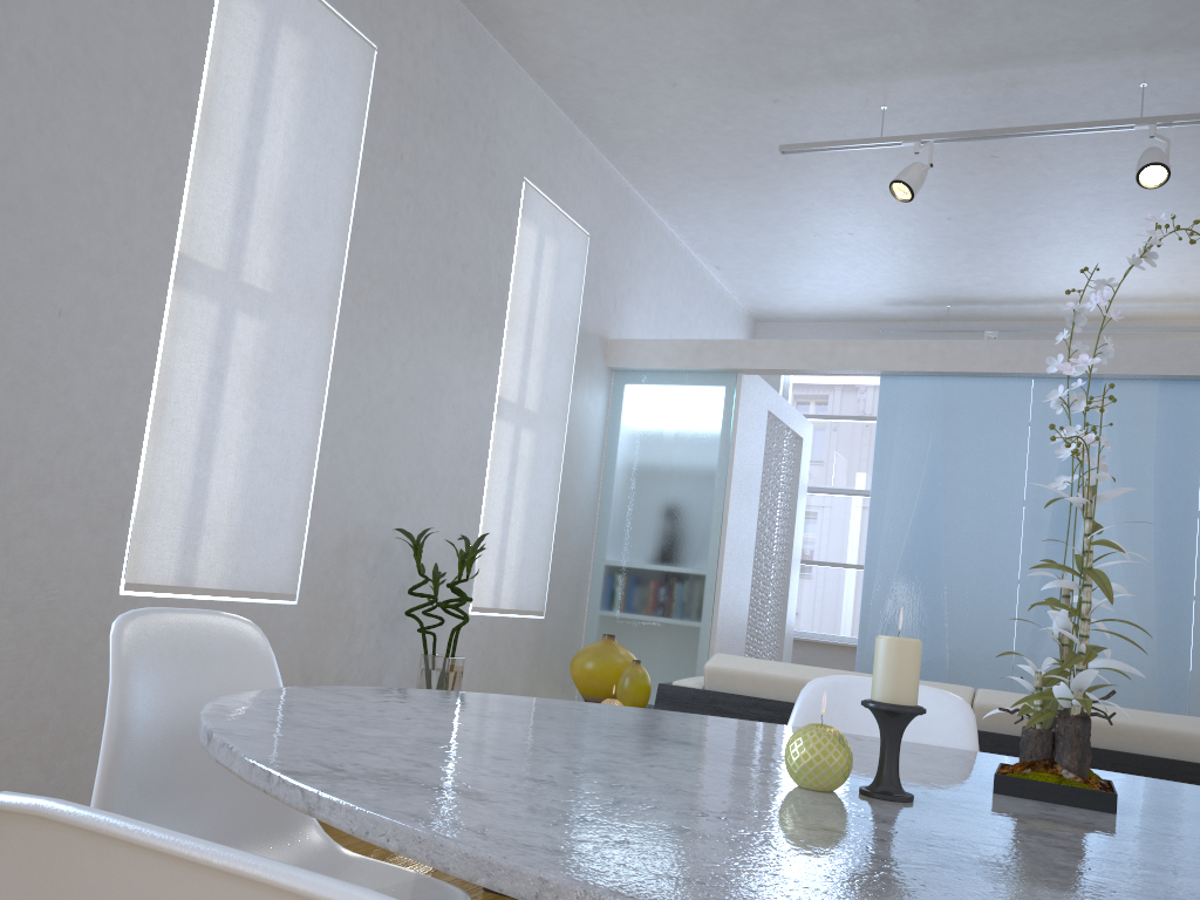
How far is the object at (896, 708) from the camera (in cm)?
97.0
